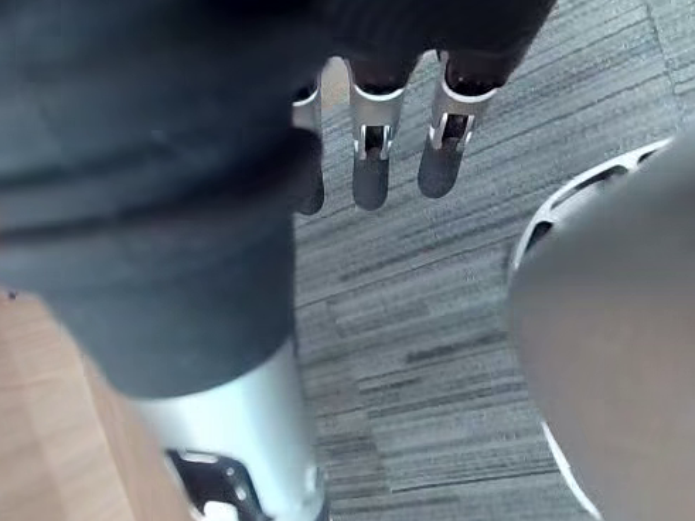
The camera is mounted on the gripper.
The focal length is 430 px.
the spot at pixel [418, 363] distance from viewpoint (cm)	62.0
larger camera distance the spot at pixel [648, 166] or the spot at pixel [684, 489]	spot at pixel [648, 166]
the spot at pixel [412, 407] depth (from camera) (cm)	62.5
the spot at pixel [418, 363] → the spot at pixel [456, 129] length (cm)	51.8
